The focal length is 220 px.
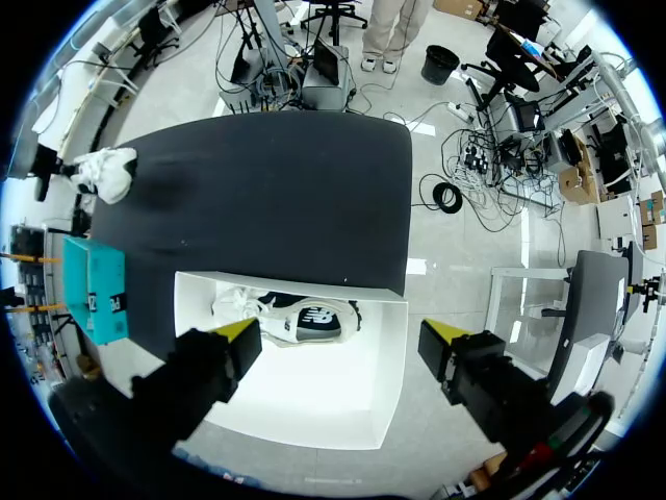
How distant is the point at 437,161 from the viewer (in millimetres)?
1232

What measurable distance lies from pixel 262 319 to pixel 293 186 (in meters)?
0.270

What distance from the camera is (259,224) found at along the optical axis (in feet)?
1.442

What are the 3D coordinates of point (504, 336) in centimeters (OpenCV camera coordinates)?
(119.4, 65.5, 113.1)

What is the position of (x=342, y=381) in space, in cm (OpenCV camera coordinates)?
(1.2, 29.6, 41.1)

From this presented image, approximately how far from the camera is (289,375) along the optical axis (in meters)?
0.413

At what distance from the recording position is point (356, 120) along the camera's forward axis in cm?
45.4

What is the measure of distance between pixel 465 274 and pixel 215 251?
132.4 cm

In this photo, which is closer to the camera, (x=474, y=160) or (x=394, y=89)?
(x=474, y=160)

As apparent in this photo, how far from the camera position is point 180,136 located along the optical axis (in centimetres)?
46.2

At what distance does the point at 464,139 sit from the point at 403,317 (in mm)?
1507

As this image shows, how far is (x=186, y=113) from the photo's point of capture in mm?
1260

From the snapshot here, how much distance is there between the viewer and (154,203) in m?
0.448

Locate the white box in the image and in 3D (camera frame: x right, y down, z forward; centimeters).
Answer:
[390,365], at (9.2, 20.6, 33.1)

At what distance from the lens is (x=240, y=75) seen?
96.0 centimetres

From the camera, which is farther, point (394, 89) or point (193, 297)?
point (394, 89)

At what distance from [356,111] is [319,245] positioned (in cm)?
121.7

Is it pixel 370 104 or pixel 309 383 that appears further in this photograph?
pixel 370 104
